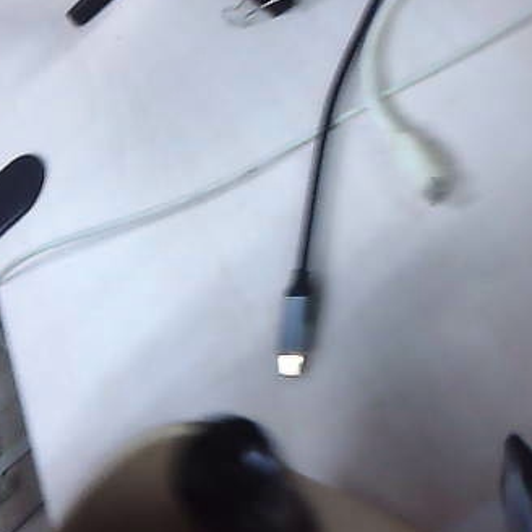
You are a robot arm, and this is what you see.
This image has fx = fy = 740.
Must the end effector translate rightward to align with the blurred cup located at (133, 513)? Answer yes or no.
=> no
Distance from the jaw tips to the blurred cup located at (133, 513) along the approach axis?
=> 0.035 metres
